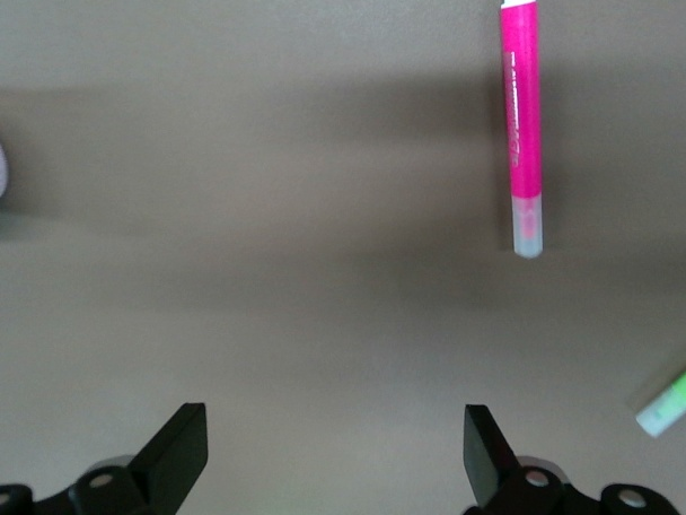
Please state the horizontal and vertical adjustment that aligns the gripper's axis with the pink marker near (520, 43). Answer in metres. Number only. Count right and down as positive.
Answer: (+0.082, -0.153)
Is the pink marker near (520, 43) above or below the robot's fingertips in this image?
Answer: above
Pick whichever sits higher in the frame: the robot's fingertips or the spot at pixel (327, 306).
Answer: the spot at pixel (327, 306)
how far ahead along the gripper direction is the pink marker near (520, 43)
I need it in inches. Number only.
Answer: 2.0
